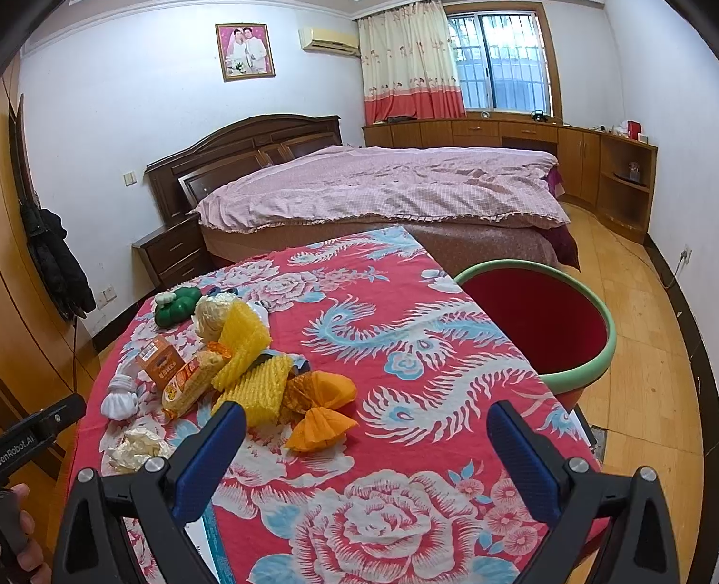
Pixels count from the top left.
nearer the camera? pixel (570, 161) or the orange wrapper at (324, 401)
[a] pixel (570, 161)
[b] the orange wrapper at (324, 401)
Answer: [b]
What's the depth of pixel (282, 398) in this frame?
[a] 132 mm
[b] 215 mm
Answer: [b]
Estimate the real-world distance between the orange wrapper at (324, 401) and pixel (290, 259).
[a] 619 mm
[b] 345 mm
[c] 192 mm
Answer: [b]
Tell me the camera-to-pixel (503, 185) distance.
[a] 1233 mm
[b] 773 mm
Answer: [b]
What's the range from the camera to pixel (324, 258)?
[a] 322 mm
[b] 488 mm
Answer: [b]
